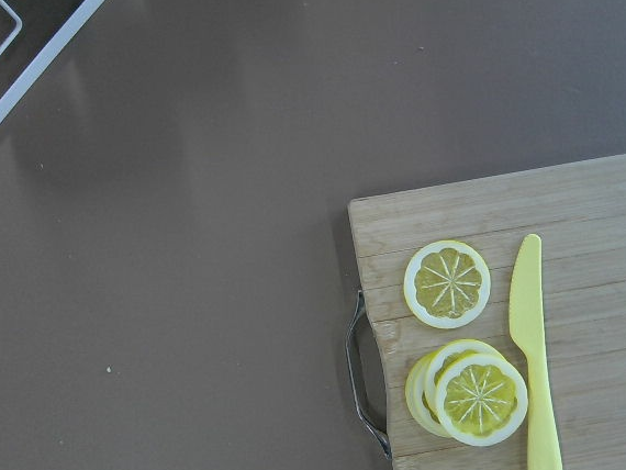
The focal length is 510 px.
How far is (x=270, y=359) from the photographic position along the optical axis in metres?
0.351

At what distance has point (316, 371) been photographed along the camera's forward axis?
0.349 metres

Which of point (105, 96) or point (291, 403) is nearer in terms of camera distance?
point (291, 403)

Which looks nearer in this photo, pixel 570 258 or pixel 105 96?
pixel 570 258

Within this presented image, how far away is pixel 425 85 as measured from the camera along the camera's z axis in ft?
1.211

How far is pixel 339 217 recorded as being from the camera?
36.0 centimetres

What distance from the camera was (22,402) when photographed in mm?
350

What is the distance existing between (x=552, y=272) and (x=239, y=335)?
217 millimetres

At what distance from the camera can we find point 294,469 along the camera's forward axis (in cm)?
34.3

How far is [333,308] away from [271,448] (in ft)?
0.340

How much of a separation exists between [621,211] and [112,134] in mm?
358

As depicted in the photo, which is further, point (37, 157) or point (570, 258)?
point (37, 157)

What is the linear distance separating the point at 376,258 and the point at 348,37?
16.3 centimetres

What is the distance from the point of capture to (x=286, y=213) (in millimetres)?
361

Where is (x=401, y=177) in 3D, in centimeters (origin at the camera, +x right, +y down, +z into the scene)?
(6.3, -4.1, 36.2)

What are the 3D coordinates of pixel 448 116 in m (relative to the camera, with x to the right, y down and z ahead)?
(0.097, -0.085, 0.366)

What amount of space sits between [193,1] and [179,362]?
10.26 inches

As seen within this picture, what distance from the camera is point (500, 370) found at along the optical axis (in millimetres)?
318

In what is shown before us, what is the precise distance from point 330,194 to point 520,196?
0.130 meters

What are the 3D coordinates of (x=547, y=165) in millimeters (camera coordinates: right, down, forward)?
(167, -50, 361)

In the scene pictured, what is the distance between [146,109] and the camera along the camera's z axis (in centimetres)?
37.1
